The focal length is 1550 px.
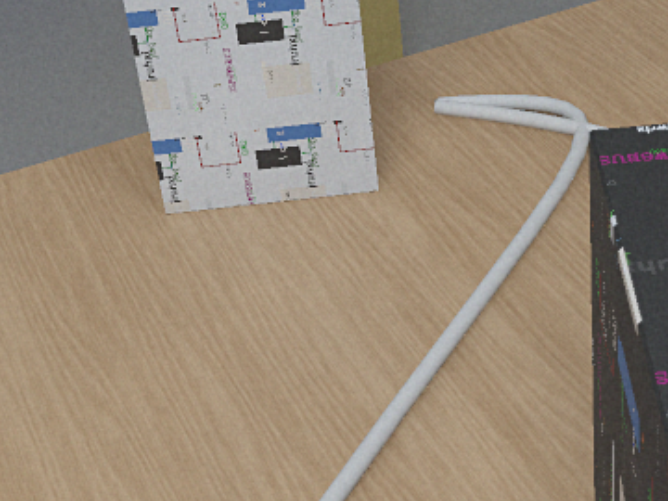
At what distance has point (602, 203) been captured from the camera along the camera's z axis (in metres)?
0.34

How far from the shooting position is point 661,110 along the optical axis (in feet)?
2.19

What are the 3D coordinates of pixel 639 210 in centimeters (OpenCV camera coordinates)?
(6.4, -0.8, 32.7)

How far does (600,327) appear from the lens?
0.37 meters

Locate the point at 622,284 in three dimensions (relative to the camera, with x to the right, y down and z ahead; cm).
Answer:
(5.9, 0.7, 31.6)

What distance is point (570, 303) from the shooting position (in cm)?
56.0

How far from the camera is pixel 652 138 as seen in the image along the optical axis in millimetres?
351

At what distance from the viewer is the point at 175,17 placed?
589mm

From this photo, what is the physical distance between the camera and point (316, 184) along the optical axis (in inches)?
24.92

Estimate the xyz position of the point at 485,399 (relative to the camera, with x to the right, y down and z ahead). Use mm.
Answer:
(51, 50, 521)

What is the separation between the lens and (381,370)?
54.0 centimetres

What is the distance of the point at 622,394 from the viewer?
332 mm
